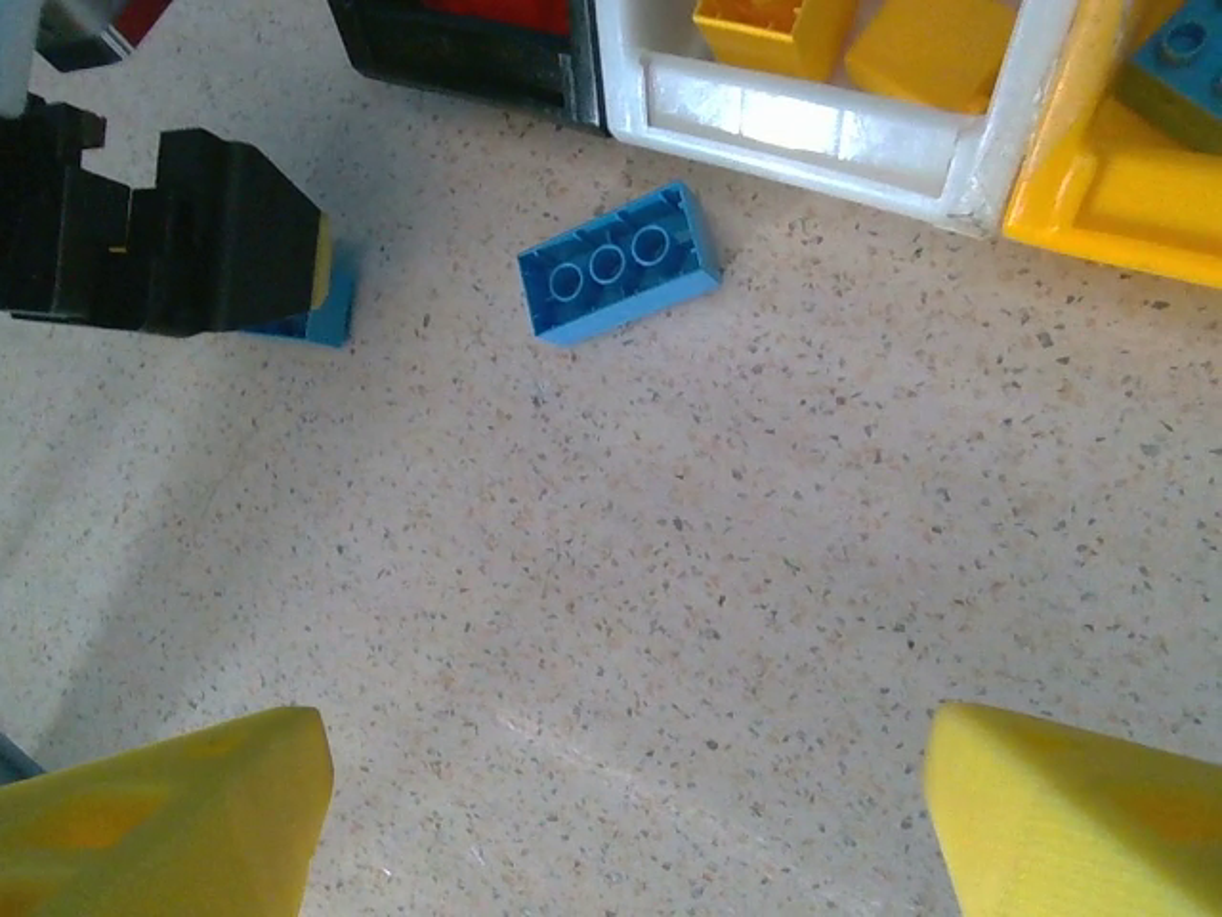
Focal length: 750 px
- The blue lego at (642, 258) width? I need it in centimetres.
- 3.6 cm
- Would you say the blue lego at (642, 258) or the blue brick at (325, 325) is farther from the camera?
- The blue brick
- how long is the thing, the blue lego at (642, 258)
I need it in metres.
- 0.065 m
